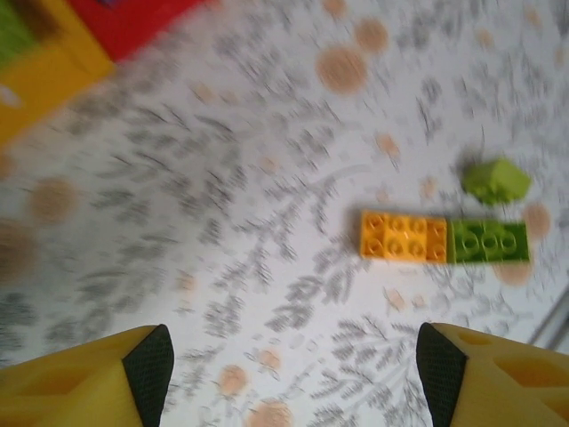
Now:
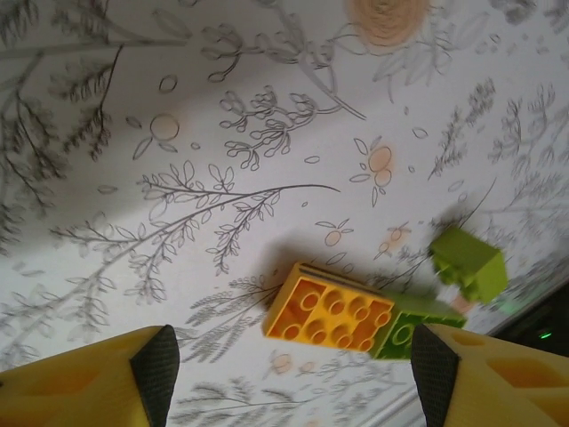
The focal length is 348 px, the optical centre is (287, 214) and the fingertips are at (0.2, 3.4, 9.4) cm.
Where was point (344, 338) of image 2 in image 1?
[419, 249]
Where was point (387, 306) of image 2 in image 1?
[440, 221]
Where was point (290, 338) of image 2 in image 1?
[380, 256]
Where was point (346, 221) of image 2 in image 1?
[385, 184]
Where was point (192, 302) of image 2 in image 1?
[312, 256]
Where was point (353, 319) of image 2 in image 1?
[417, 234]
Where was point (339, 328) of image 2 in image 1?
[412, 244]
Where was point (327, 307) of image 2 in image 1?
[392, 228]
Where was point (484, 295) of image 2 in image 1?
[515, 192]
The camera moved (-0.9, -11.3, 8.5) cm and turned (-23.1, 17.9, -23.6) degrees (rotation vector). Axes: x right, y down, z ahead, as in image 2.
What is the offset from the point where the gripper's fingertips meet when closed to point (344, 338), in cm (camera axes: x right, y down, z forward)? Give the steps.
Match in image 1: (419, 249)
Lens distortion: small
With the camera's turn undone = (419, 249) rotated by (23.1, -17.9, 23.6) degrees = (312, 137)
Shift in y = 137 - 338 = -201 px
Pixels from centre = 137 - 214 = -77 px
Depth = (focal length × move down - pixels from centre × move ahead) / shift = (348 × (-11.3) - (-77) × 8.5) / (-201) = (-3932.4 - (-654.5)) / (-201) = -3277.9 / (-201) = 16.3 cm
Right of the camera = (x - centre x) × depth / focal length = (344 - 287) × 16.3 / 348 = 2.7 cm
Down from the camera = (y - centre y) × depth / focal length = (338 - 214) × 16.3 / 348 = 5.8 cm
Offset = (right, down, depth) - fingertips = (2.7, 5.8, 16.3) - (0.2, 3.4, 9.4) = (2.5, 2.4, 6.9) cm
Would the fingertips close on that exact spot? no
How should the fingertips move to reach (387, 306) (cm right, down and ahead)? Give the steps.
Match in image 1: (440, 221)
Lens distortion: small
With the camera's turn undone = (440, 221) rotated by (23.1, -17.9, 23.6) degrees = (342, 121)
Shift in y = 121 - 306 = -185 px
Pixels from centre = 121 - 214 = -93 px
Depth = (focal length × move down - pixels from centre × move ahead) / shift = (348 × (-11.3) - (-93) × 8.5) / (-185) = (-3932.4 - (-790.5)) / (-185) = -3141.9 / (-185) = 17.0 cm
Right of the camera = (x - centre x) × depth / focal length = (387 - 287) × 17.0 / 348 = 4.9 cm
Down from the camera = (y - centre y) × depth / focal length = (306 - 214) × 17.0 / 348 = 4.5 cm
Offset = (right, down, depth) - fingertips = (4.9, 4.5, 17.0) - (0.2, 3.4, 9.4) = (4.7, 1.1, 7.6) cm
Would the fingertips close on that exact spot? no
